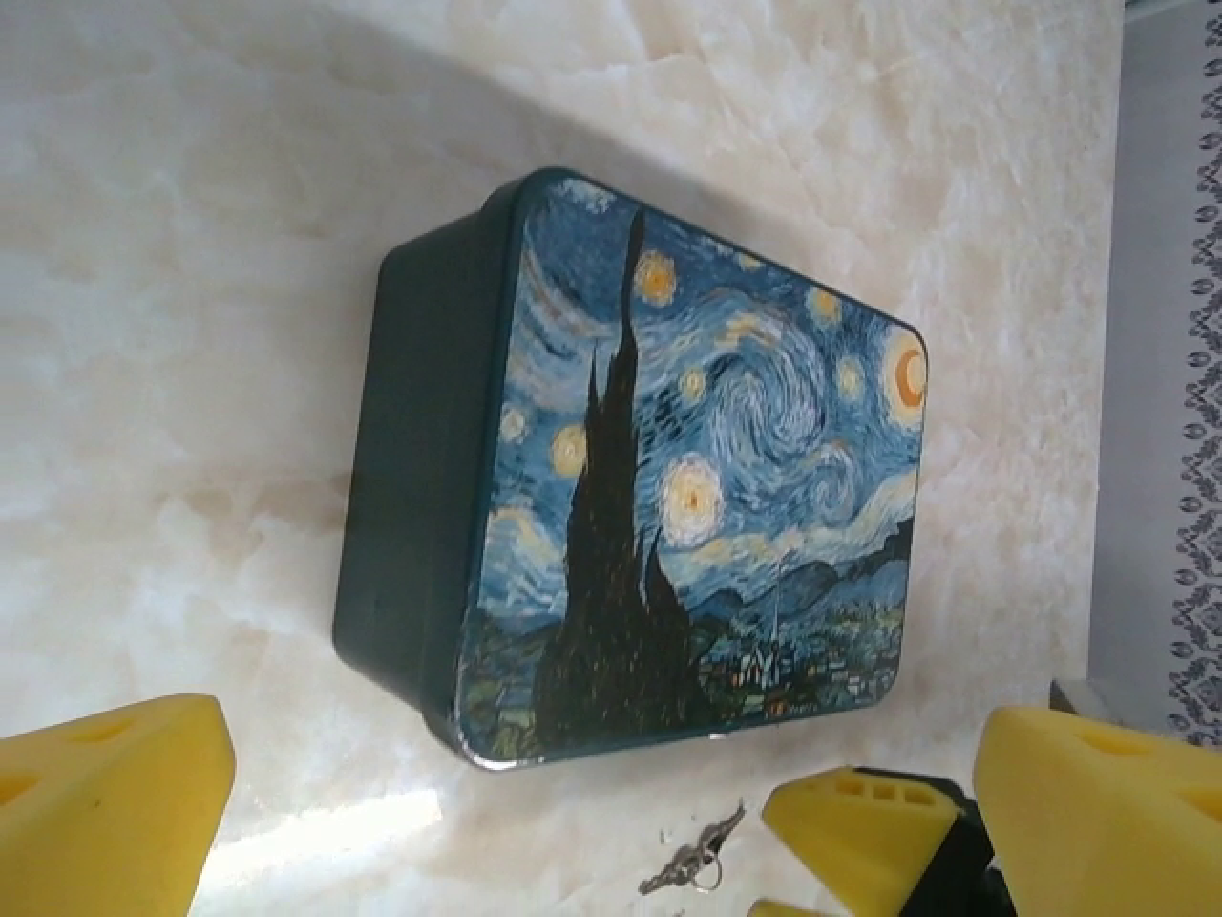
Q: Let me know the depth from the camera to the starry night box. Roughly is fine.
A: Roughly 18 centimeters.
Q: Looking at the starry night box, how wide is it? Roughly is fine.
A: Roughly 13 centimeters.
